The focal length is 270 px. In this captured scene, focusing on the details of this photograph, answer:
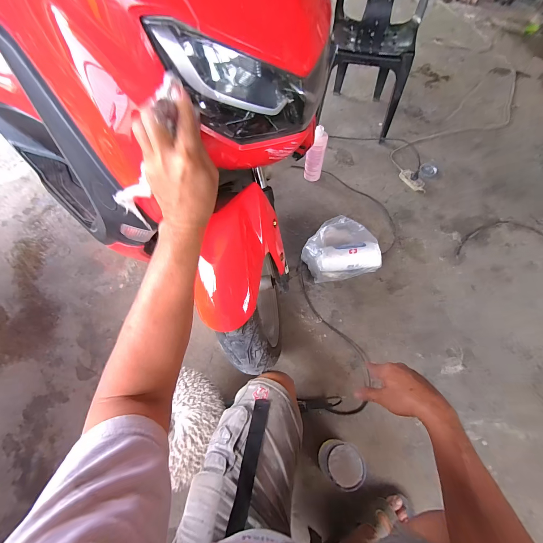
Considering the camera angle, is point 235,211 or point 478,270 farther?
point 478,270

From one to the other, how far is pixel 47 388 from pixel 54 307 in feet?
0.971

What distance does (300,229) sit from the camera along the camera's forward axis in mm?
1136

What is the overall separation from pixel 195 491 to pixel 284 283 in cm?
47.3

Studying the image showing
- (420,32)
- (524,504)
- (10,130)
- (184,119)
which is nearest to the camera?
(184,119)

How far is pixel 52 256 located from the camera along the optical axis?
1097 mm

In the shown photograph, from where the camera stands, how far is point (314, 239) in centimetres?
96.3

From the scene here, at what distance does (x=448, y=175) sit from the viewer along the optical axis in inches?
47.54

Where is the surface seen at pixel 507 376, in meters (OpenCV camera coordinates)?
(0.769, 0.344, 0.867)

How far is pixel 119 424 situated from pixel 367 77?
208.0 centimetres

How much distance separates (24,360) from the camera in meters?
0.898

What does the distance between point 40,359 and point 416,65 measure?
255.2 centimetres

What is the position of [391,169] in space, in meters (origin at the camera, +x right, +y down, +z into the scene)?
(0.558, -0.477, 1.236)

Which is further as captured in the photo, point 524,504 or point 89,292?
point 89,292

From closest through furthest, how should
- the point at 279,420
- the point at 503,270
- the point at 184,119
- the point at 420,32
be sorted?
the point at 184,119 → the point at 279,420 → the point at 503,270 → the point at 420,32

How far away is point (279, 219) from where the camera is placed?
1.167 metres

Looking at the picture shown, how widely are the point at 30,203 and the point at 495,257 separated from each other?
1.994 m

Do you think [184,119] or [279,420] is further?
[279,420]

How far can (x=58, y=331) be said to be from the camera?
0.944 meters

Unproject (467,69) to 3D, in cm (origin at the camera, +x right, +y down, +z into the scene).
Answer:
(124.6, -128.5, 169.0)

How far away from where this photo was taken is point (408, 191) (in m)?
1.214

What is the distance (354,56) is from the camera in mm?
1108

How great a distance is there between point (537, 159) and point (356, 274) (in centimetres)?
118.7
